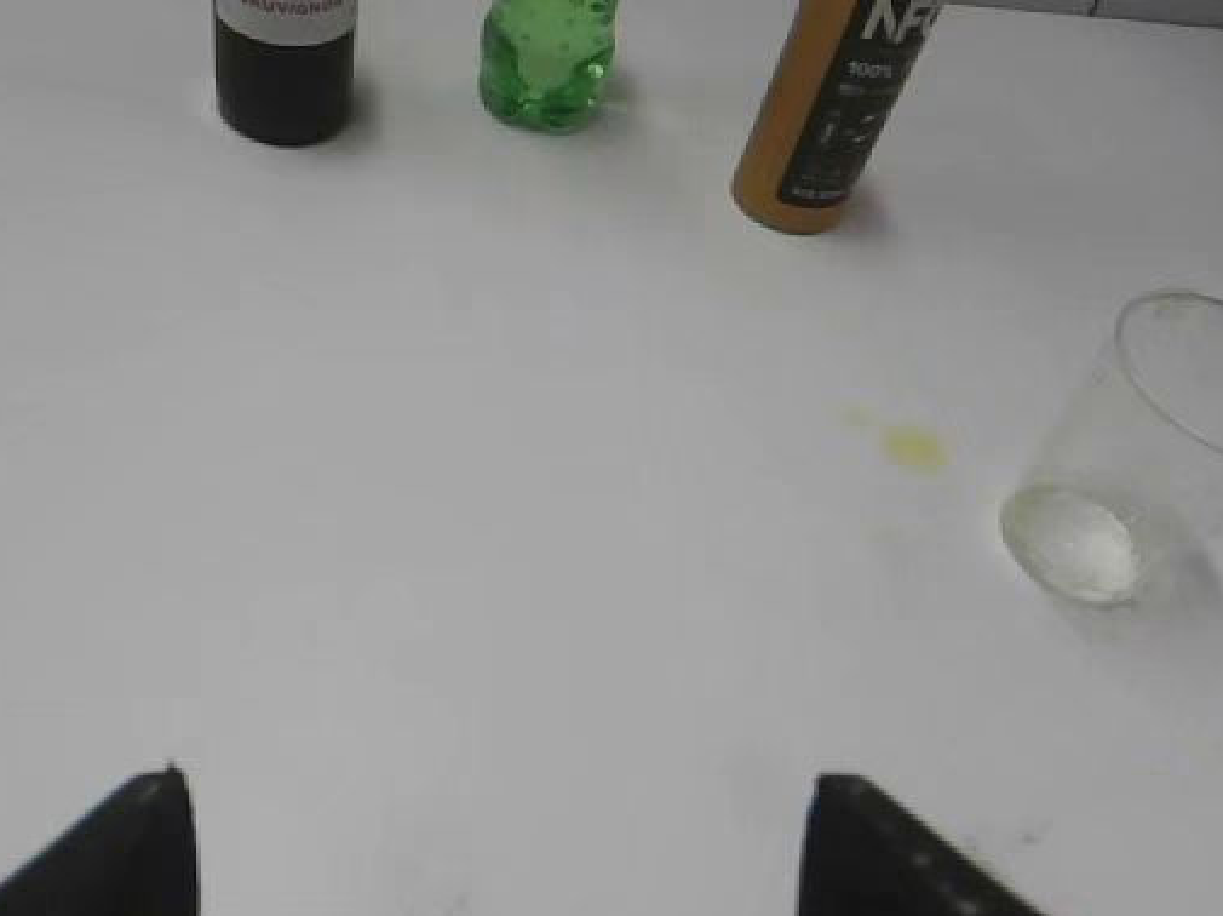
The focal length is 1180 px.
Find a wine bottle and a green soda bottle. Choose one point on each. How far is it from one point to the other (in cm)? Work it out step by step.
Wine bottle: at (282, 49), depth ≈ 46.9 cm
Green soda bottle: at (546, 47), depth ≈ 49.7 cm
Offset across the image ≈ 10.6 cm
Depth offset = 49.7 − 46.9 = 2.8 cm
Distance = √(offset across the image² + depth offset²) = √(10.6² + 2.8²) = 11.0 cm
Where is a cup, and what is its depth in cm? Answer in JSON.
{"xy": [1137, 478], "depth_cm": 36.0}
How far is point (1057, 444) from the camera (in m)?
0.39
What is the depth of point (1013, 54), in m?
0.60
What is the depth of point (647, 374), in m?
0.45
